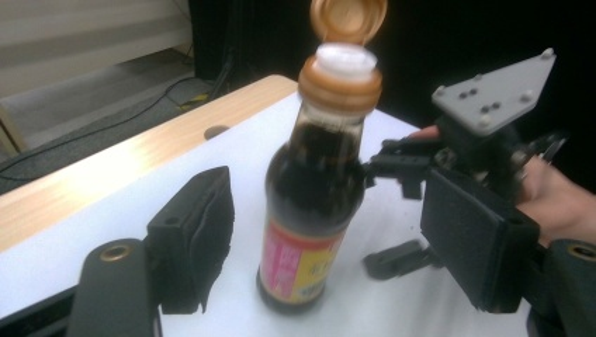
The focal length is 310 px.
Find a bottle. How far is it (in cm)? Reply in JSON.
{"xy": [315, 187], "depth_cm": 17.5}
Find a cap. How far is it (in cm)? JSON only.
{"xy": [346, 20], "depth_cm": 15.3}
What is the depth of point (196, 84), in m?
1.899
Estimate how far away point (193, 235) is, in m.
0.070
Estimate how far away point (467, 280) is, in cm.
7.9
